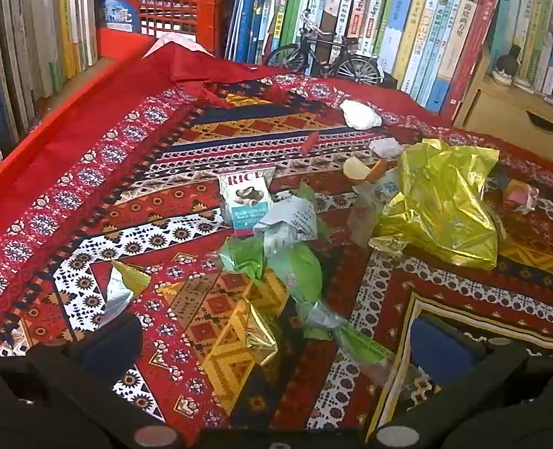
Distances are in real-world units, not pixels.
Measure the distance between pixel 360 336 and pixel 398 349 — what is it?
0.045 m

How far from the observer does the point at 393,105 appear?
0.564 meters

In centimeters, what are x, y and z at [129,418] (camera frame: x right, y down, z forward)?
(-2.6, 3.4, 6.5)

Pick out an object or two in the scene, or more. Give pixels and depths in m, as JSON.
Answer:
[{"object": "rice cracker box", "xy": [246, 196], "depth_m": 0.393}, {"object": "white tissue wad", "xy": [359, 114], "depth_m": 0.516}, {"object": "red crate", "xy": [166, 12], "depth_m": 0.542}, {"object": "orange peel", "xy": [365, 169], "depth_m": 0.466}, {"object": "small pink packet", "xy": [520, 195], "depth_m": 0.443}, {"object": "crumpled yellow-gold foil bag", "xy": [445, 205], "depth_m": 0.414}]

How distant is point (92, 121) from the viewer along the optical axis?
44.3cm

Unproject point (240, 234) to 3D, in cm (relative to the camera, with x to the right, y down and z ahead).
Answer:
(-3.3, 0.9, 37.9)

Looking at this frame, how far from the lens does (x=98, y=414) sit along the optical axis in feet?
0.210

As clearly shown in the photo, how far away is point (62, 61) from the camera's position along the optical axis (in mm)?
527

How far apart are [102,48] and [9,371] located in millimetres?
642

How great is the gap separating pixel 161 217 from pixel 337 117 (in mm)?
278

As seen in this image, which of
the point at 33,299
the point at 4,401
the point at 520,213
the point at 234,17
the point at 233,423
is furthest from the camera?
the point at 234,17

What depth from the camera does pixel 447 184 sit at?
42.5 cm

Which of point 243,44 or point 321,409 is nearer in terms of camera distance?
point 321,409

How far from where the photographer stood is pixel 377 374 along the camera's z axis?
12.55 inches

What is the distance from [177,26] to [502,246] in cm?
53.0

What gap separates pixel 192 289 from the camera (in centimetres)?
35.3

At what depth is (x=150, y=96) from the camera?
0.489 m

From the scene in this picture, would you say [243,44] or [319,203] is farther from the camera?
[243,44]
